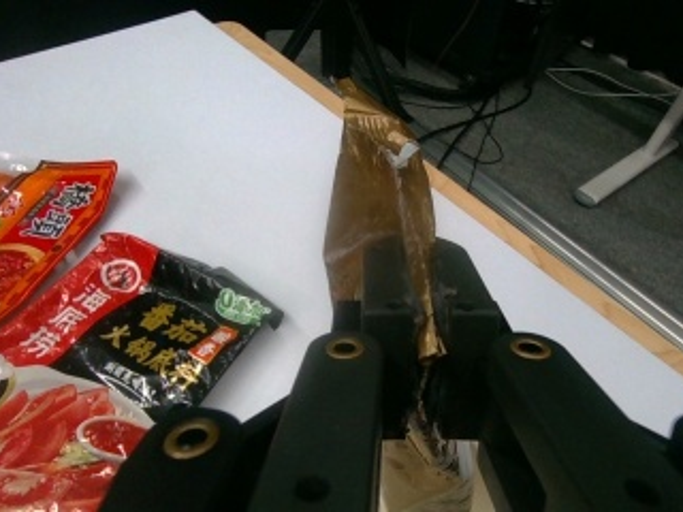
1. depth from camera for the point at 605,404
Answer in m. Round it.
It's 0.06m away.
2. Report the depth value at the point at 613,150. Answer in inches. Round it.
That's 60in.
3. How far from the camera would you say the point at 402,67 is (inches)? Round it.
I'd estimate 62in.
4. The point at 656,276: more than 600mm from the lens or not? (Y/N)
Y
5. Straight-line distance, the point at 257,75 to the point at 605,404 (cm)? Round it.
Just about 56cm.
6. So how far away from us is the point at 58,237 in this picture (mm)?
The camera is 376mm from the point at 58,237.
